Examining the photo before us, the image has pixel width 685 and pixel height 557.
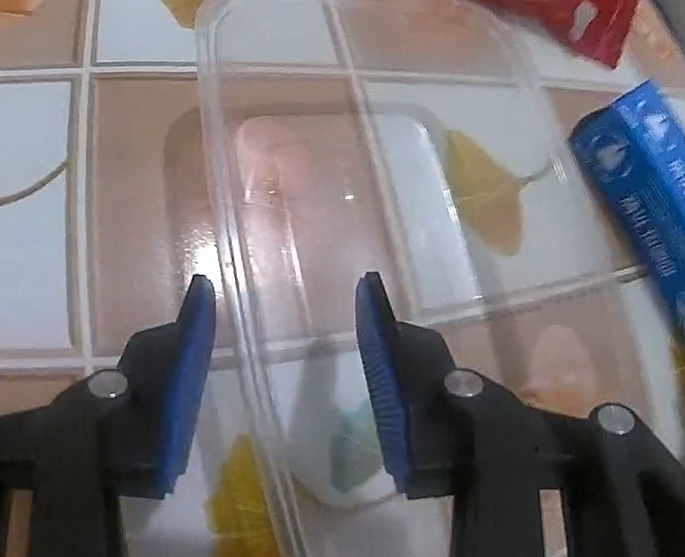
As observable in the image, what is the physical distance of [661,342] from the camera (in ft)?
0.669

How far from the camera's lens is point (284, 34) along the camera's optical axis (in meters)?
0.183

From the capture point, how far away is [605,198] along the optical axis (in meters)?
0.215

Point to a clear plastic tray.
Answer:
[370,164]

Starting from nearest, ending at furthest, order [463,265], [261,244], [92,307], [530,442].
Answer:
[530,442] < [92,307] < [261,244] < [463,265]

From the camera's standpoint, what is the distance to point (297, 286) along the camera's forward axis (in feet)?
0.516

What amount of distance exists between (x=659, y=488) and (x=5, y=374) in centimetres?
14.9

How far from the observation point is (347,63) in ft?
0.620

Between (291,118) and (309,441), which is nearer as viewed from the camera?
(309,441)

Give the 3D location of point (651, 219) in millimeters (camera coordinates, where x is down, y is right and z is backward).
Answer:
(-18, 138, -199)

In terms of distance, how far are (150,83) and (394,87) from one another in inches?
3.72

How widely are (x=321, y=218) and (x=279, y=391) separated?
57mm

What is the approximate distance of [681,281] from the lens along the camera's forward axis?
0.199 m

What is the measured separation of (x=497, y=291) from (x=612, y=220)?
0.266 feet

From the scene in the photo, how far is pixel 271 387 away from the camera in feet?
0.479

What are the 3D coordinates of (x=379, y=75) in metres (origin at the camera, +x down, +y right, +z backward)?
(-0.080, 0.016, -0.193)

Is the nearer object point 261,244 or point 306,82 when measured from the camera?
point 261,244

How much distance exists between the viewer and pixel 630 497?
61mm
